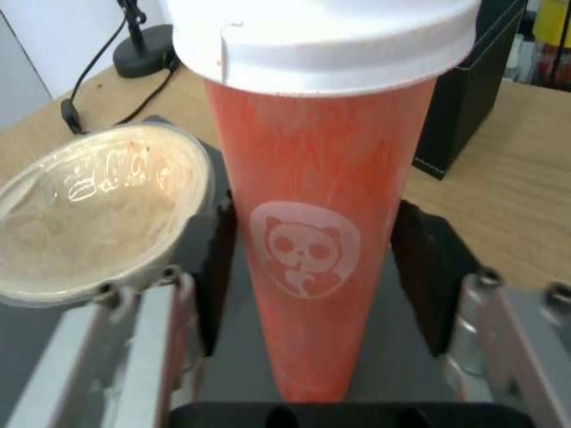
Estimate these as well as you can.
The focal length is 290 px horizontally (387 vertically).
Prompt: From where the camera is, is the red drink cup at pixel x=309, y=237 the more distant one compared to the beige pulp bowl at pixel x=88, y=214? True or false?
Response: False.

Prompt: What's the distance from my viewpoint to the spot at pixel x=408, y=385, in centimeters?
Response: 17.8 cm.

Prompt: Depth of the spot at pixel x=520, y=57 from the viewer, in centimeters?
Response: 51.1 cm.

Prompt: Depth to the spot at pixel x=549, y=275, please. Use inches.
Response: 7.9 in.

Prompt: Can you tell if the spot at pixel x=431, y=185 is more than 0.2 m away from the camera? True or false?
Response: True.

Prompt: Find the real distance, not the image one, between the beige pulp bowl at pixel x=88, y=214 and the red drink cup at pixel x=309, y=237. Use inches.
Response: 10.3 in.

